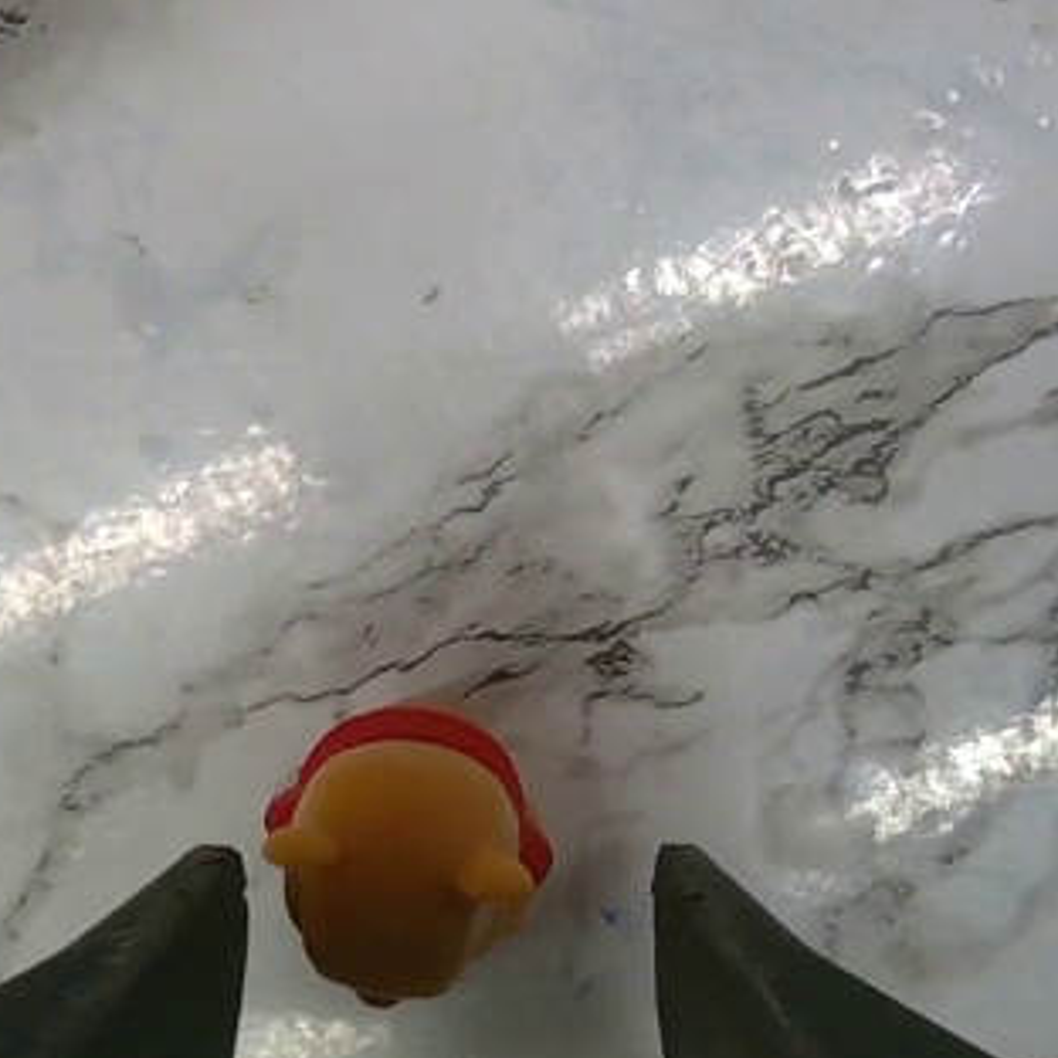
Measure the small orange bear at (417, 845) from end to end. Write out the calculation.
Real span ≈ 2.6 cm
Endpoints: (289, 904), (523, 797)
Apparent span = sqrt((523 - 289)^2 + (904 - 797)^2) = 257 px
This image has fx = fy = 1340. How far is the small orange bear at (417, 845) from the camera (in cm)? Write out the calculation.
Distance = focal length * real span / apparent span = 1340 * 2.6 / 257 = 13.6 cm
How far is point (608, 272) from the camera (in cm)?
15.8
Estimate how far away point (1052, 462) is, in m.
0.16
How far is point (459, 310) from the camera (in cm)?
15.9
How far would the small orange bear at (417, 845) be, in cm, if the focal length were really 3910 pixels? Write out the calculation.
Distance = focal length * real span / apparent span = 3910 * 2.6 / 257 = 39.6 cm
